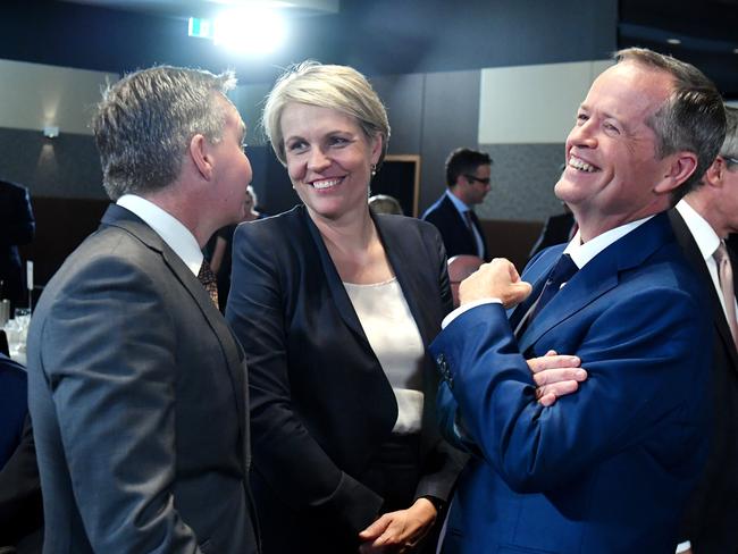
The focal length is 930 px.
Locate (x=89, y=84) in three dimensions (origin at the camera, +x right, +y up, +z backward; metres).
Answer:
(-3.14, 2.16, -10.47)

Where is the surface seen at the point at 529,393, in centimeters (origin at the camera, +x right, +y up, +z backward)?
(25, -18, -147)

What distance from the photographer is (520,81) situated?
26.8ft

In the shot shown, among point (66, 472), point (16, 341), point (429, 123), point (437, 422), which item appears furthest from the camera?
point (429, 123)

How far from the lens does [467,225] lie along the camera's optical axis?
6934mm

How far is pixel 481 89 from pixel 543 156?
0.90 m

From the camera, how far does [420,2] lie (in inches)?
350

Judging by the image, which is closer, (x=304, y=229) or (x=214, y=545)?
(x=214, y=545)

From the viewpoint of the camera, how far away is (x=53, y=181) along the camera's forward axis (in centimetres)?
1045

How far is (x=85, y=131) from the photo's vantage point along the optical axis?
10711 millimetres

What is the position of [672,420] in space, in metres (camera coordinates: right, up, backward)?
(0.48, -0.23, -1.46)

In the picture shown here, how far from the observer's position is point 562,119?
793 centimetres

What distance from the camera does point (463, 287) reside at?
1.65 metres

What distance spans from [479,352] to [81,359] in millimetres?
620

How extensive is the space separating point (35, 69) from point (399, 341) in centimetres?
921

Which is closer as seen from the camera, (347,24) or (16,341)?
(16,341)

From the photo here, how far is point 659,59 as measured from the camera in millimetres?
1638

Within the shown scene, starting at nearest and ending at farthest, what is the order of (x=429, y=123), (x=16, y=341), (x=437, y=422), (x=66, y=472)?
(x=66, y=472) → (x=437, y=422) → (x=16, y=341) → (x=429, y=123)

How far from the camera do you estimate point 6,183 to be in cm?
734

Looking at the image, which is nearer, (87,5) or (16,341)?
(16,341)

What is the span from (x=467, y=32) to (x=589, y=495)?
24.8ft

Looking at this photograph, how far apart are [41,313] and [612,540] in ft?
3.15

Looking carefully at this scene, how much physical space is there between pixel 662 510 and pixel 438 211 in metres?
5.45
